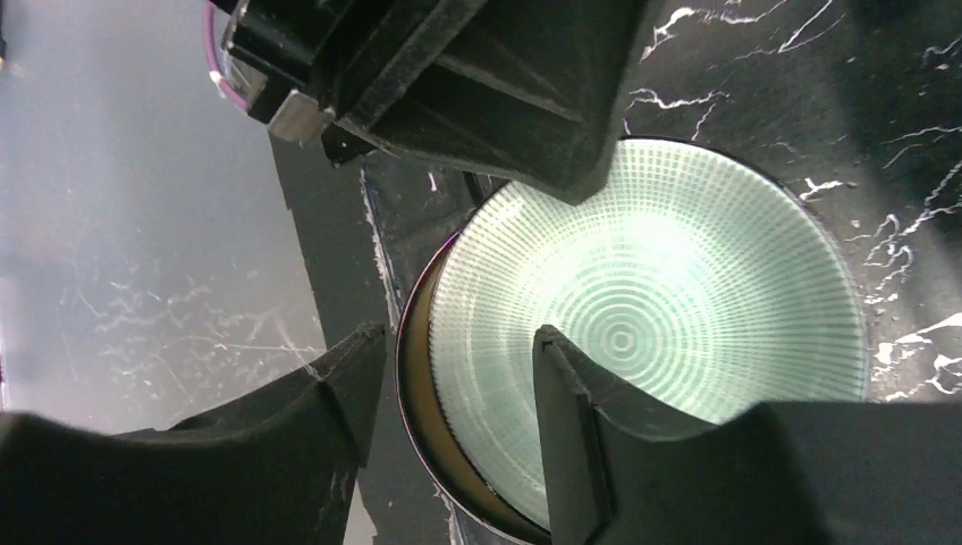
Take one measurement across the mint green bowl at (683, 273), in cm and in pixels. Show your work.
Physical size ≈ 11.1 cm
Opposite edges: (438, 393), (823, 235)
Size in pixels = sqrt((823 - 438)^2 + (393 - 235)^2) = 416 px
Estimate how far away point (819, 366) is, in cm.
12.1
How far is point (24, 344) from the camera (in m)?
0.445
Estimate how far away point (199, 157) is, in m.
0.363
